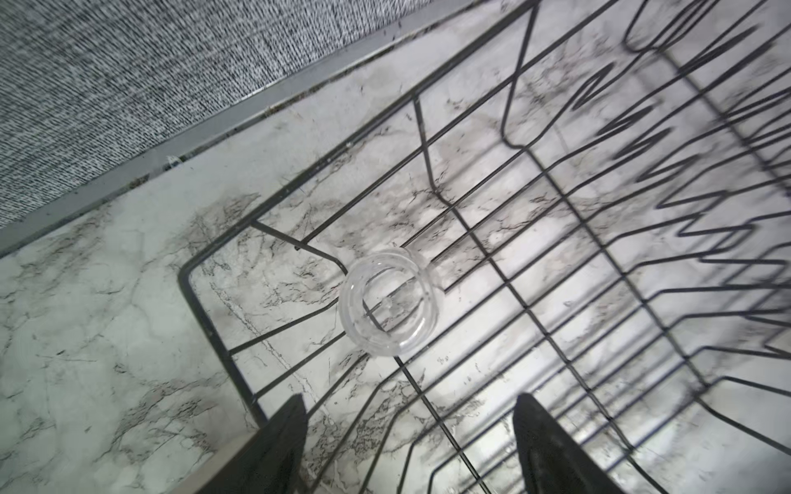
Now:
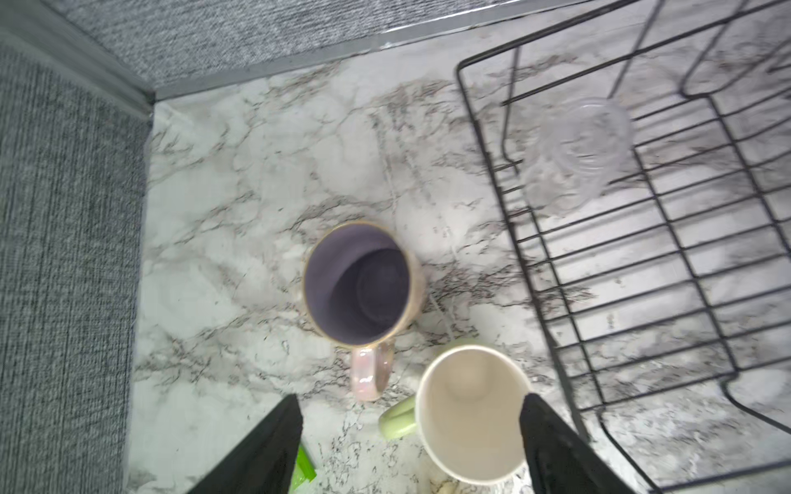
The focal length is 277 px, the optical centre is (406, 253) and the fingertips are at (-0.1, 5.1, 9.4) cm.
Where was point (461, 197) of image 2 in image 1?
[310, 335]
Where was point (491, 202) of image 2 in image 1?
[343, 331]
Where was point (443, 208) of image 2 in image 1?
[292, 356]
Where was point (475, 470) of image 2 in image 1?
out of view
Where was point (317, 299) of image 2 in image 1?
out of view
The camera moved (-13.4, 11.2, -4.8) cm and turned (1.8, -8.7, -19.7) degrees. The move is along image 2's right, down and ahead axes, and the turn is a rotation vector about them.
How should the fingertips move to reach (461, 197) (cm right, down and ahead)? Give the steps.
Same point in image 1: (310, 335)
Lens distortion: small
With the camera's turn undone = (310, 335) rotated by (-1.8, 8.7, 19.7) degrees = (332, 311)
Parallax in x = 332 - 461 = -129 px
Pixels from centre = 332 - 406 = -74 px
Depth = (focal length * move right - pixels from centre * move ahead) / parallax = (277 * (-13.4) - (-74) * (-4.8)) / (-129) = (-3711.8 - 355.2) / (-129) = -4067 / (-129) = 31.5 cm
Right of the camera ≈ 6.3 cm
Down from the camera ≈ -6.0 cm
From the fingertips = (right, down, depth) - fingertips = (6.3, -6.0, 31.5) - (-0.1, 5.1, 9.4) = (6.4, -11.1, 22.1) cm
Between the fingers? no
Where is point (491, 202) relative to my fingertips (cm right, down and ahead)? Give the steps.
Same point in image 1: (343, 331)
Lens distortion: small
With the camera's turn undone = (343, 331) rotated by (-1.8, 8.7, 19.7) degrees = (362, 320)
Parallax in x = 362 - 491 = -129 px
Pixels from centre = 362 - 406 = -44 px
Depth = (focal length * move right - pixels from centre * move ahead) / parallax = (277 * (-13.4) - (-44) * (-4.8)) / (-129) = (-3711.8 - 211.2) / (-129) = -3923 / (-129) = 30.4 cm
Right of the camera ≈ 9.3 cm
Down from the camera ≈ -5.3 cm
From the fingertips = (right, down, depth) - fingertips = (9.3, -5.3, 30.4) - (-0.1, 5.1, 9.4) = (9.4, -10.4, 21.0) cm
Between the fingers? no
